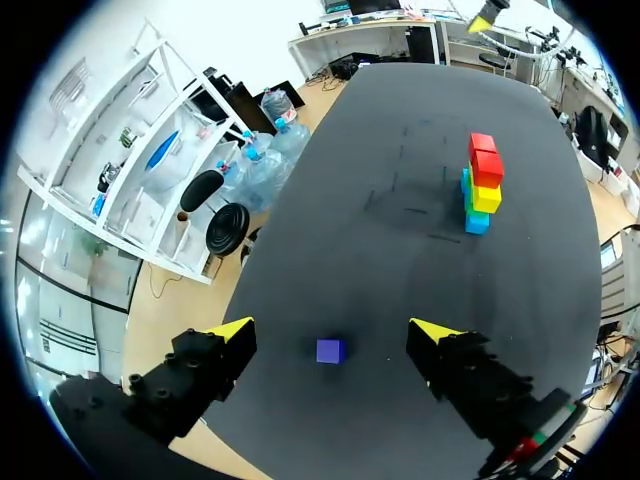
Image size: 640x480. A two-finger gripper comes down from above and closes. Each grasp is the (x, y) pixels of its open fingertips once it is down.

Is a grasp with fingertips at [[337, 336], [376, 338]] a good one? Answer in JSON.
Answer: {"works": false, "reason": "finger_hits_object"}

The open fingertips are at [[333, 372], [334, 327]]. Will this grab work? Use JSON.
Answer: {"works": true}

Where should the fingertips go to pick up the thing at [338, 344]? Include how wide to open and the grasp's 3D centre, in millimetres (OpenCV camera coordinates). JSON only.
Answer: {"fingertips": [[315, 349], [353, 350]], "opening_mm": 53, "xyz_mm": [5, 141, 255]}

